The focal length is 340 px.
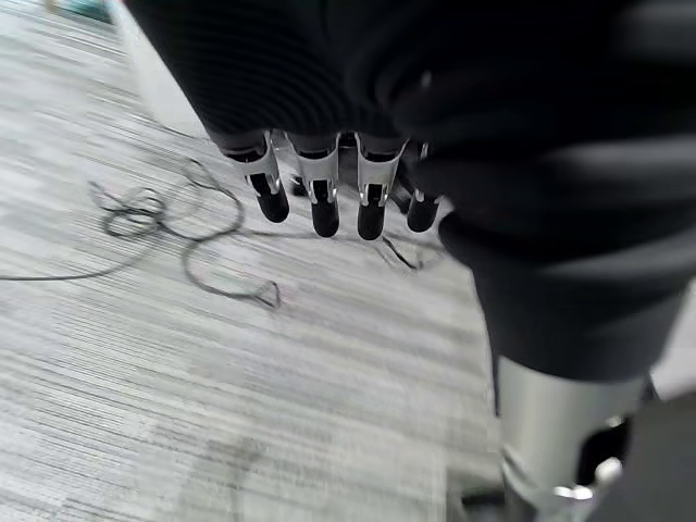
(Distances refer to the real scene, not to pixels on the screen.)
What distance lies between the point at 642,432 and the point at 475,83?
0.383 meters

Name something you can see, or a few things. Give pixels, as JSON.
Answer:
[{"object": "grey floor", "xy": [218, 358]}]

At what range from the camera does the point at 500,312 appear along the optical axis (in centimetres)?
6.9

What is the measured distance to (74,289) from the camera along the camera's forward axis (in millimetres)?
607

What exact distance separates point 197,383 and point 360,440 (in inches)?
11.01

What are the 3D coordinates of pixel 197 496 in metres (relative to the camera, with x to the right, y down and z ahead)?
(-0.217, 0.295, 0.471)

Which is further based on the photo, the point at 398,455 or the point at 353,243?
the point at 353,243

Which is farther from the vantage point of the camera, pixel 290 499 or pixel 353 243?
pixel 353 243

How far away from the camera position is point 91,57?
0.968 metres

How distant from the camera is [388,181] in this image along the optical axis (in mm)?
149

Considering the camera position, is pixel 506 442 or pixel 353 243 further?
pixel 353 243

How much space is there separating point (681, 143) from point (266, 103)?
70 millimetres

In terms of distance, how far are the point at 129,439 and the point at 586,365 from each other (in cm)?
60.0

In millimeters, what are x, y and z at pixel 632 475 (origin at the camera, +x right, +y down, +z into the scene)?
(242, 170, 298)

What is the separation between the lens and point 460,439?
600 mm

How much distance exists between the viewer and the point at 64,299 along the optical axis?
59.3 cm

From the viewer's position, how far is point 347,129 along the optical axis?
0.082 metres

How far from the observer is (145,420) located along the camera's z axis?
51.0cm
